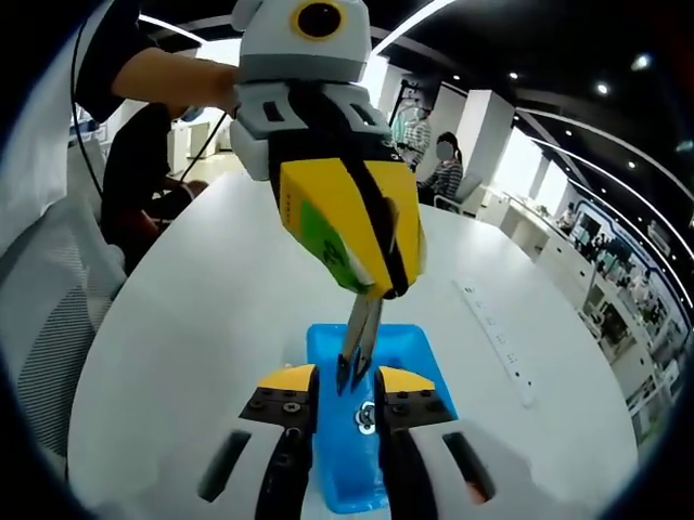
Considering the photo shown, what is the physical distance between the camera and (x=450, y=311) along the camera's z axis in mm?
351

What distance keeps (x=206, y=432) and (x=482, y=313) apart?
17.47 inches

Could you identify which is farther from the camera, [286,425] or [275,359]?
[275,359]

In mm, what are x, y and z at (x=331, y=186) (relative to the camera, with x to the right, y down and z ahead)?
(-5, -23, 66)

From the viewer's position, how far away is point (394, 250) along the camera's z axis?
0.219 ft

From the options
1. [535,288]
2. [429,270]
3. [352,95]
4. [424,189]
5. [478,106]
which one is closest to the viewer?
[352,95]

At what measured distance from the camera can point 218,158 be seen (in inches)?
127.58

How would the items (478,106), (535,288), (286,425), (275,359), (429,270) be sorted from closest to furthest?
(286,425) → (275,359) → (429,270) → (535,288) → (478,106)

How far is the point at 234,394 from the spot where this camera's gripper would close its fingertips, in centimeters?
13.4

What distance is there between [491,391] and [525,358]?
133 mm

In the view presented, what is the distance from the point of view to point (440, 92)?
325.5 centimetres

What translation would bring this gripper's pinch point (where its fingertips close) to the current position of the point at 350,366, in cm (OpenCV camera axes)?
(-0.3, -1.1, -1.8)

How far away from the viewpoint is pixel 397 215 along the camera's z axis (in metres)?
0.069

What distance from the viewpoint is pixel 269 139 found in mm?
72

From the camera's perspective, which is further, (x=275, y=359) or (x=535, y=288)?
(x=535, y=288)

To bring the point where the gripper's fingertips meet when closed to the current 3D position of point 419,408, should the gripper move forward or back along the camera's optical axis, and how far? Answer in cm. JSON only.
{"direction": "back", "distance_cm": 5.5}

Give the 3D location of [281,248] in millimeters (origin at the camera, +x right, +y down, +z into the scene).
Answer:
(-114, -28, 376)

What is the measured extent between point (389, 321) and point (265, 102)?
0.938 feet

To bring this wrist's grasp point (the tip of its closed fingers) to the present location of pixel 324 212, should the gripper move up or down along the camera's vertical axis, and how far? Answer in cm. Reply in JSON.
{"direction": "up", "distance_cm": 7.6}

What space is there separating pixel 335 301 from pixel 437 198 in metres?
1.989

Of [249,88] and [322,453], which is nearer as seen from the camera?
[249,88]

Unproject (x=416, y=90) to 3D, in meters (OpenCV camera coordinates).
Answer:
(0.555, -1.417, 1.402)

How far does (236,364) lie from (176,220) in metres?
0.344

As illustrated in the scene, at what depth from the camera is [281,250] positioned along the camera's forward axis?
37.0 centimetres

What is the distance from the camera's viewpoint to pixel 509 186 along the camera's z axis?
4039 mm

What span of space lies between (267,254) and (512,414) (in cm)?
44.4

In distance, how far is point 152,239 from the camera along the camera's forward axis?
51.5cm
